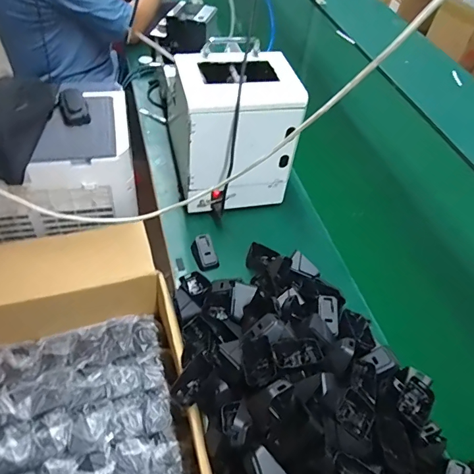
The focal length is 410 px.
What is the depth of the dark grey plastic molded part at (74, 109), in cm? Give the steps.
Edge pixels: (67, 88), (79, 126)
Physical span ≈ 8.9 cm
Span in pixels = √((79 - 67)² + (126 - 88)²) = 40 px
Distance from the camera = focal length · physical span / span in pixels = 410 · 8.9 / 40 = 91.2 cm
